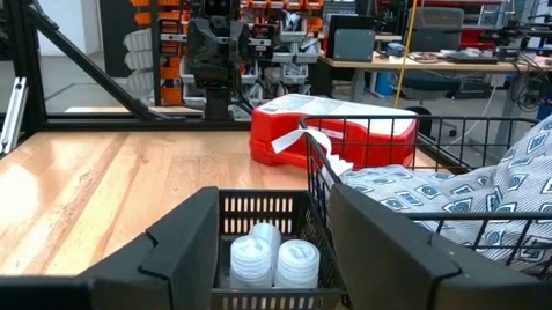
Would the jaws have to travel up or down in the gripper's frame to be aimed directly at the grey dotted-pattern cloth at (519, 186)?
Down
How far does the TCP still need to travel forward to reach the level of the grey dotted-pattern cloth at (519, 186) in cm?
18.2 centimetres
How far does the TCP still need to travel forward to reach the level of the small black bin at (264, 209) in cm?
27.3 centimetres
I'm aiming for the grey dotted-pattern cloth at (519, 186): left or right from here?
Right
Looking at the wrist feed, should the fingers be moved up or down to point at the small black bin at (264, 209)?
Down
